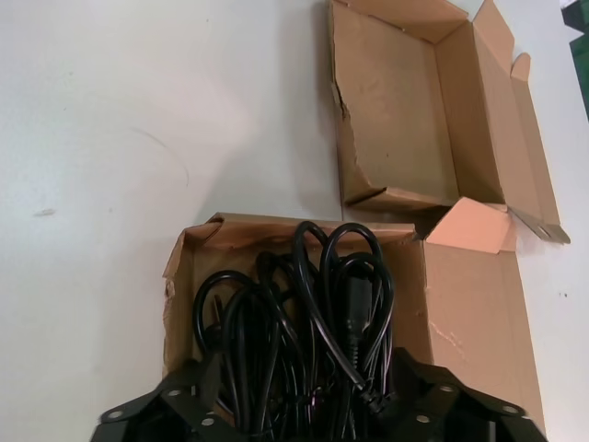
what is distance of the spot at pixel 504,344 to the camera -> It's about 36.9 cm away.
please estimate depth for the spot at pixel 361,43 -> Estimated at 39.3 cm.
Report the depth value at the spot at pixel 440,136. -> 42.3 cm, roughly.
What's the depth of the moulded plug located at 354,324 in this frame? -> Its depth is about 22.8 cm.
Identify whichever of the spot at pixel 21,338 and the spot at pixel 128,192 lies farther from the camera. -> The spot at pixel 128,192 is further.
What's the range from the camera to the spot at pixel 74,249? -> That's 22.8 cm.
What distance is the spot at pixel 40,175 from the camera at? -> 22.8 cm or so.
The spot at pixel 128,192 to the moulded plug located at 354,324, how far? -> About 17.8 cm apart.
